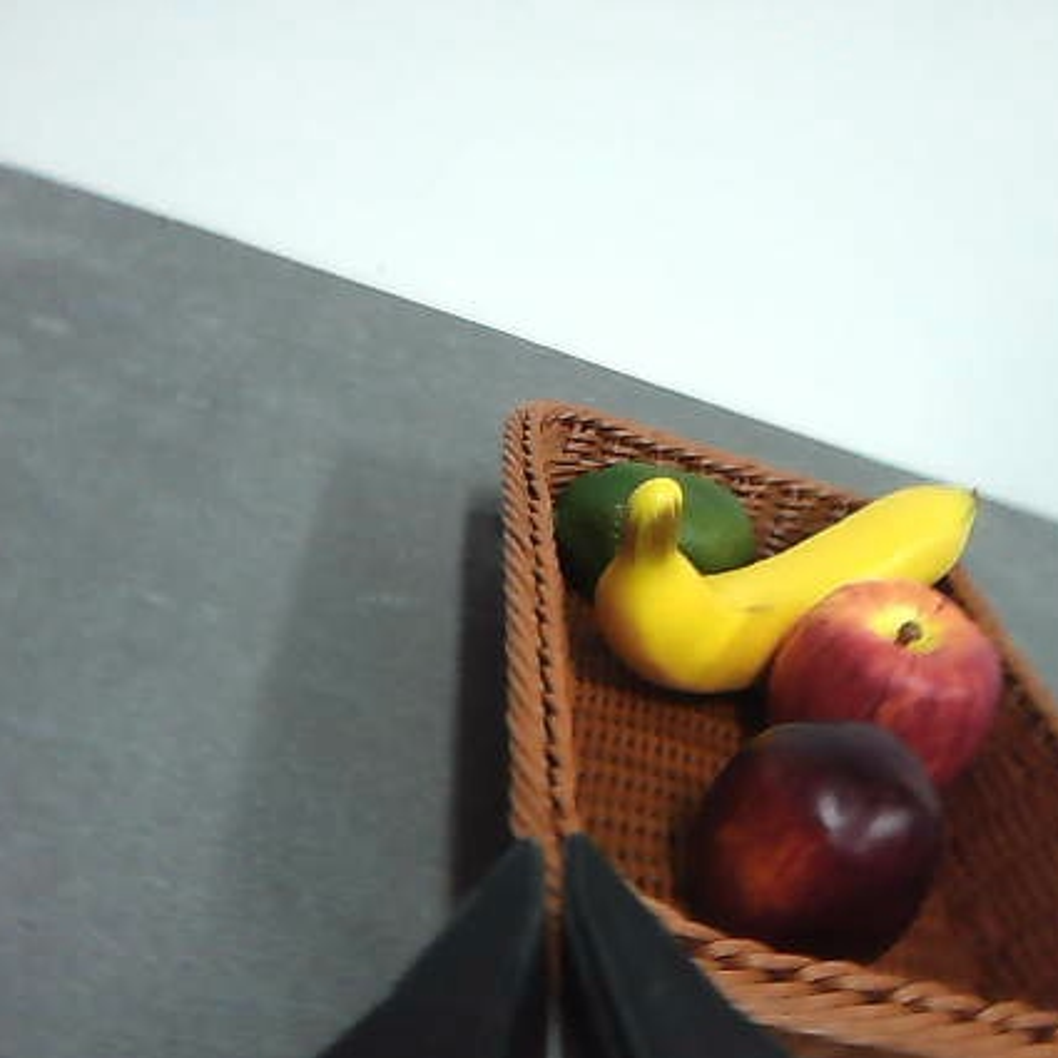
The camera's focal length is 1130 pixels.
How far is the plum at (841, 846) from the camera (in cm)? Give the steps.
Physical size ≈ 5.8 cm
Opposite edges: (711, 790), (929, 884)
Apparent size = √((929 - 711)² + (884 - 790)²) = 237 px
Distance from the camera = focal length · physical size / apparent size = 1130 · 5.8 / 237 = 27.7 cm
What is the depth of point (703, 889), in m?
0.303
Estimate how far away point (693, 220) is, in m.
0.688
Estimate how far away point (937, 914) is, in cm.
35.1
